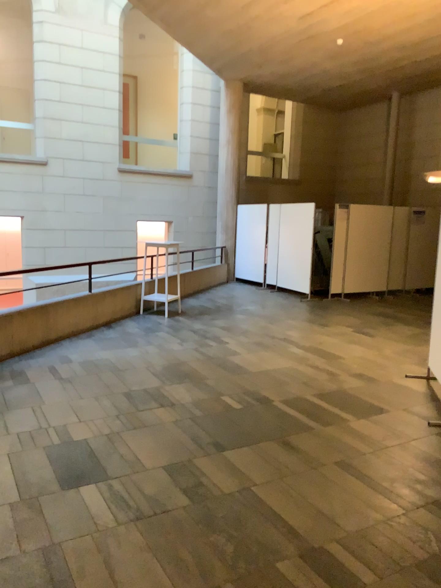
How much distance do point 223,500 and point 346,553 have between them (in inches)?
28.0

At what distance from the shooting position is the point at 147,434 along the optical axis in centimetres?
353

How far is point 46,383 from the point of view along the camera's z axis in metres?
4.42

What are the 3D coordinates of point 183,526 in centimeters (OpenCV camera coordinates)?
(-18, 122, 250)

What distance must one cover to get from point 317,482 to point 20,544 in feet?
5.45

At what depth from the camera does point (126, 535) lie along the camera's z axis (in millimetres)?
2412

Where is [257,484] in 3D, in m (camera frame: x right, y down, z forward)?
(0.22, 1.17, 2.90)

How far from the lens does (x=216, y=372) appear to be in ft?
16.3

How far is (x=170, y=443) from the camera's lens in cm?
340

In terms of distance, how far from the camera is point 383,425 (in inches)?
150

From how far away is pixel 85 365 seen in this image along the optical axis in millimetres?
4973

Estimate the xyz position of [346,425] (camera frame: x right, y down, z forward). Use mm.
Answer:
(987, 1066, 3793)

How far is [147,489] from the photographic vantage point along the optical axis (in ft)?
9.25

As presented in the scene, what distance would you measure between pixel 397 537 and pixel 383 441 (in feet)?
3.66

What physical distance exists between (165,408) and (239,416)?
1.99ft

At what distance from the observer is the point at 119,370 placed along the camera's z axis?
16.1 feet
